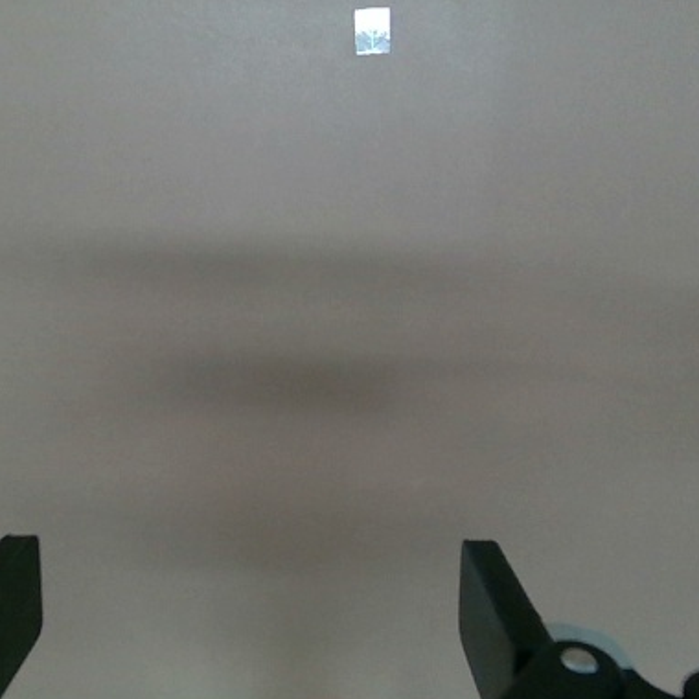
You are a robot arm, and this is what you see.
How far forward must the end effector still travel before its fingertips draw level with the small pale tag @ (374, 32)?
Answer:
35.5 cm
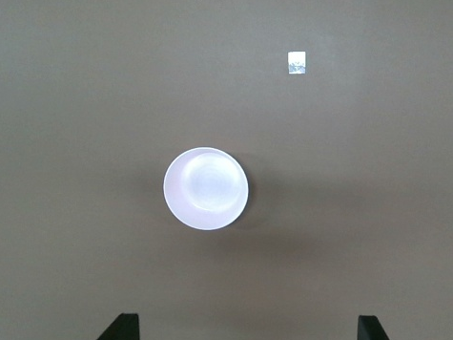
How far forward must the end effector still travel before its fingertips draw level with the pink bowl @ (205, 188)?
Answer:
41.0 cm
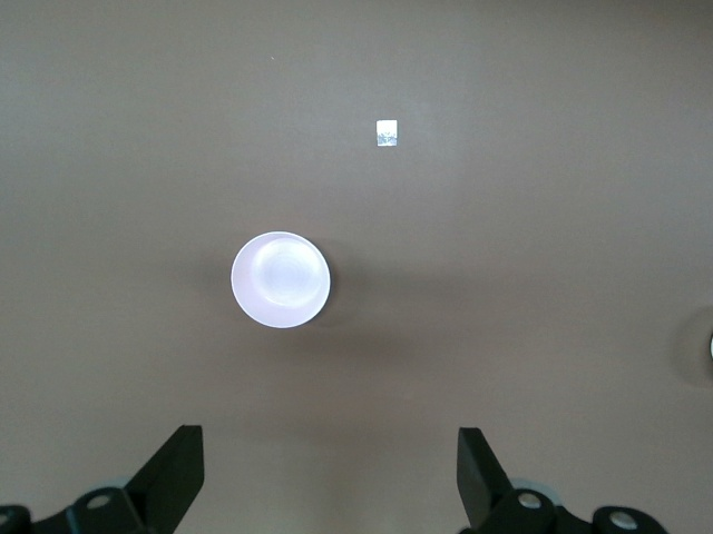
How far forward must the end effector still travel before its fingertips draw level with the pink bowl @ (281, 279)?
Answer:
41.0 cm
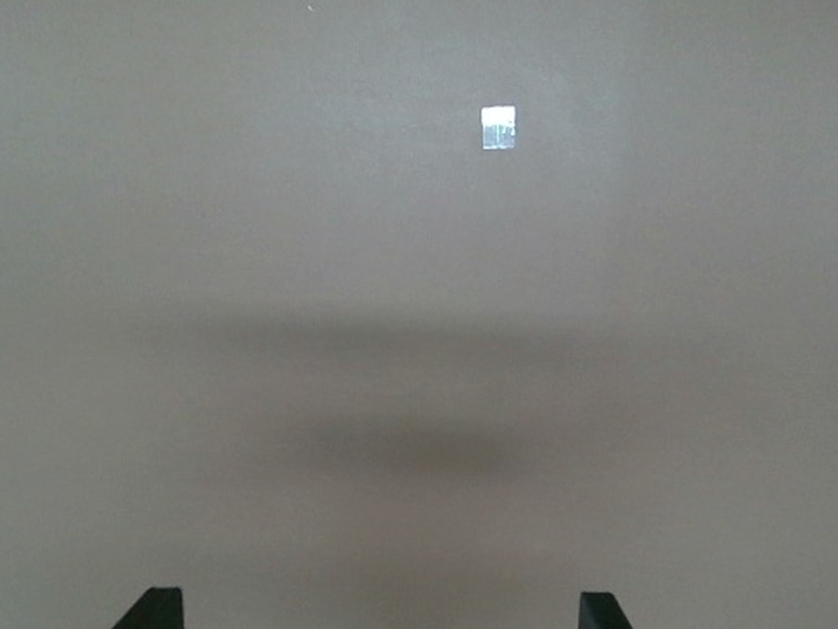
How far forward must the end effector still travel before its fingertips draw level with the small white square @ (499, 129)?
Answer:
36.0 cm
